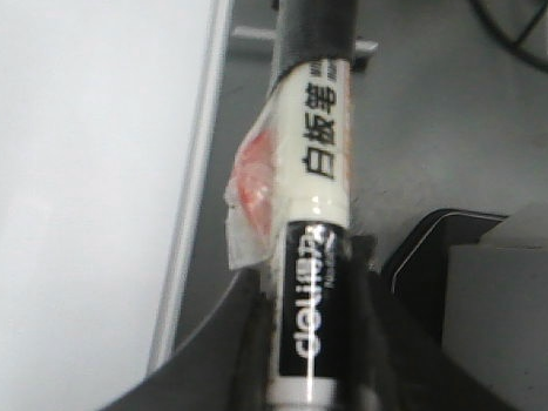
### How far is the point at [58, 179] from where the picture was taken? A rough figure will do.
Estimated at 339 mm.

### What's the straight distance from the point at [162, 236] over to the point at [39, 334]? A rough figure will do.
~100 mm

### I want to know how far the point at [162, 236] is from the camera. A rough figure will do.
It's roughly 401 mm from the lens.

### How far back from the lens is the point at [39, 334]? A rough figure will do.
It's about 332 mm away.

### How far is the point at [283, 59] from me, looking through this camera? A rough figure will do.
That's 134 mm.

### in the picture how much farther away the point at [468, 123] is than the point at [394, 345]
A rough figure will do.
Just about 1058 mm.

